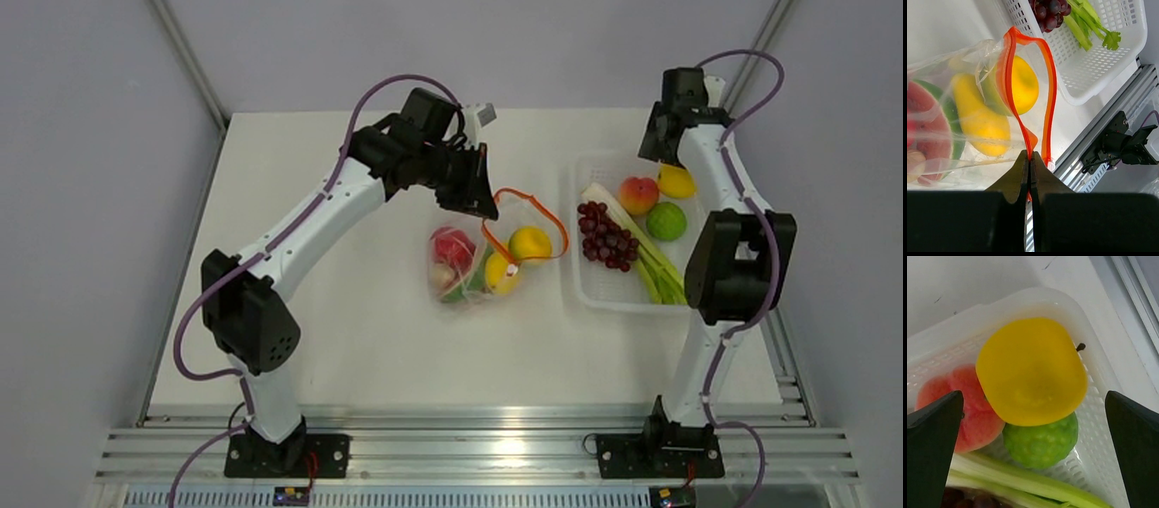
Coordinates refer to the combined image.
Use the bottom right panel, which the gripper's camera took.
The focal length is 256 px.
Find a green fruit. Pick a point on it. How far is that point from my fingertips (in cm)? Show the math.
Where the fingertips would meet: pixel (1032, 397), depth ≈ 14.9 cm
Green fruit: pixel (1043, 443), depth ≈ 21.5 cm
Forward = object depth − fingertip depth = 21.5 − 14.9 = 6.6 cm
Right of the fingertips ≈ 0.8 cm
Down from the fingertips ≈ 4.7 cm
Straight-line distance = √(forward² + right² + down²) = √(6.6² + 0.8² + 4.7²) = 8.1 cm
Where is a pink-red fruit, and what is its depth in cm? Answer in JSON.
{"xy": [980, 429], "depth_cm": 20.4}
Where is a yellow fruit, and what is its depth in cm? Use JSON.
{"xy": [1029, 371], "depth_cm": 16.5}
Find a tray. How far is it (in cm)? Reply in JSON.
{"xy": [1021, 299], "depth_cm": 17.1}
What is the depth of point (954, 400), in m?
0.14
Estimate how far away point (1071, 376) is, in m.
0.17
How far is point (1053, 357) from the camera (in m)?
0.17
